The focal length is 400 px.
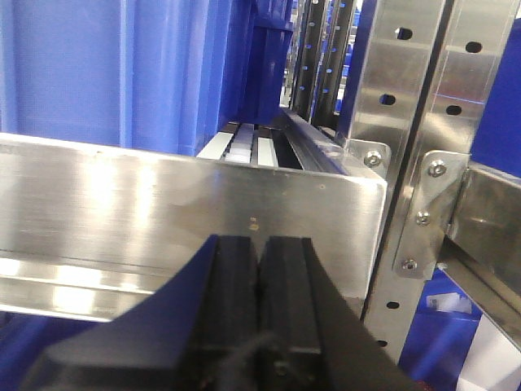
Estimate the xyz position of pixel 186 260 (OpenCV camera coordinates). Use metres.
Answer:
(-0.026, 0.034, 0.165)

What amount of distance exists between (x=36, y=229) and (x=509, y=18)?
0.34m

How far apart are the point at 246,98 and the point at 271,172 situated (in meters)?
0.57

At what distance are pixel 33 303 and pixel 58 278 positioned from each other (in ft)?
0.08

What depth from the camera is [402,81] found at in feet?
1.01

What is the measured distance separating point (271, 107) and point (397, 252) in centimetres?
47.3

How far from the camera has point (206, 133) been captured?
0.32 meters

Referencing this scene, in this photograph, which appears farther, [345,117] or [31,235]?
[345,117]

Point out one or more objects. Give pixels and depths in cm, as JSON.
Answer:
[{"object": "perforated post", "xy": [399, 163], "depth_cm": 33.7}, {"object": "steel rail", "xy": [188, 220], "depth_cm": 21.4}]

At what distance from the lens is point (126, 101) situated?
0.23 meters

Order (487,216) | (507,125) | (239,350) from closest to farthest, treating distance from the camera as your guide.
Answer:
(239,350)
(487,216)
(507,125)

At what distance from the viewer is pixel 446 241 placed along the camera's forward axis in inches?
13.72

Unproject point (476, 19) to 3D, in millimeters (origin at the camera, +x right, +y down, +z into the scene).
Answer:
(163, -114, 291)

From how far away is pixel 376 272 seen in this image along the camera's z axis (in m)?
0.39

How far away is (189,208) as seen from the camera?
21.2 centimetres

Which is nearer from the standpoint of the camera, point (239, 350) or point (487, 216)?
point (239, 350)

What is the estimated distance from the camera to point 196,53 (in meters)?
0.24

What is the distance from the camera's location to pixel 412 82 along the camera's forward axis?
1.001 ft
